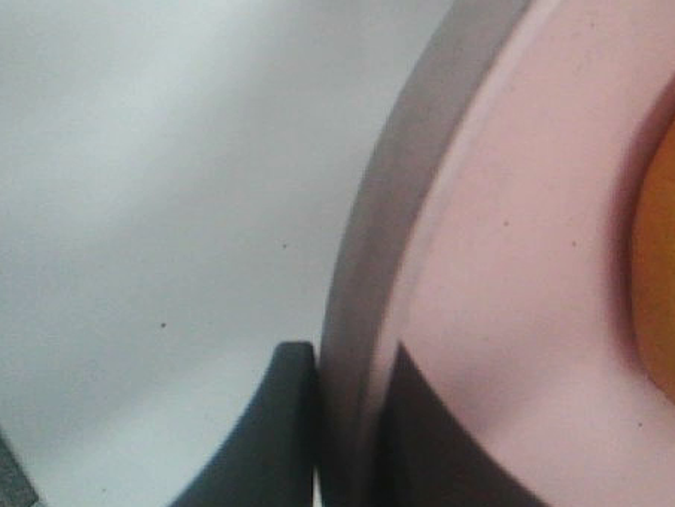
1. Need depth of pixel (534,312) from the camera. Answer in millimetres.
about 142 mm
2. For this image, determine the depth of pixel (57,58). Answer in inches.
about 6.7 in
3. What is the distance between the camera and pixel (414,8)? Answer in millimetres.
about 223 mm
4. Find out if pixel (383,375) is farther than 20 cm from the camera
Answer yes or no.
no
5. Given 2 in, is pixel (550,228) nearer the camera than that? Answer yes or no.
no
